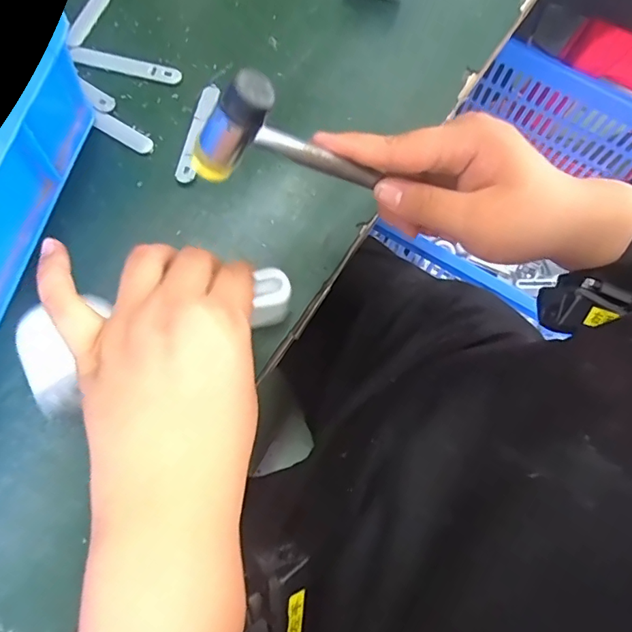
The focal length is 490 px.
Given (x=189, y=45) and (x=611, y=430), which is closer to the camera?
(x=611, y=430)

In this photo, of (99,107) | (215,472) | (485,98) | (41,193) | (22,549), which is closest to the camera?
(215,472)

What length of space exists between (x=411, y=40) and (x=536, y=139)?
69.9 centimetres

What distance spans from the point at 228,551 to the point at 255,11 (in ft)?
1.469

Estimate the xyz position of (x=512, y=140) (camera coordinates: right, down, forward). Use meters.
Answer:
(0.111, -0.099, 0.274)

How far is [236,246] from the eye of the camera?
1.205ft

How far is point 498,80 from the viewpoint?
0.957 m

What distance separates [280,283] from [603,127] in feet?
2.930

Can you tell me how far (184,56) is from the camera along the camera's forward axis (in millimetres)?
417

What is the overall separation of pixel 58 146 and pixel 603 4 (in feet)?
2.900

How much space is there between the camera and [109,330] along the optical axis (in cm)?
24.1

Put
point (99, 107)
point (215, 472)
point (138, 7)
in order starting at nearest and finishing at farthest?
point (215, 472) < point (99, 107) < point (138, 7)

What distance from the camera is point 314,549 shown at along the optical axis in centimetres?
31.3

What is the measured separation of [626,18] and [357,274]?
0.708 metres

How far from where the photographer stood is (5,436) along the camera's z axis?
0.315 metres

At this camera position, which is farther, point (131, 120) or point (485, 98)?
point (485, 98)

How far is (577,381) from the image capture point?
0.266 meters

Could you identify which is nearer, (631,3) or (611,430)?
(611,430)

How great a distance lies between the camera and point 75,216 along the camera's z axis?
370 millimetres

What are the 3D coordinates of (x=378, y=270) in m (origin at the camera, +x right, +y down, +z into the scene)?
(0.068, -0.050, 0.531)

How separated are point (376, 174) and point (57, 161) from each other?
237 mm

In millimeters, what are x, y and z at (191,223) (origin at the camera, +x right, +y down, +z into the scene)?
(-95, -70, 372)

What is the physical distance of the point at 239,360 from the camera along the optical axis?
0.780 feet
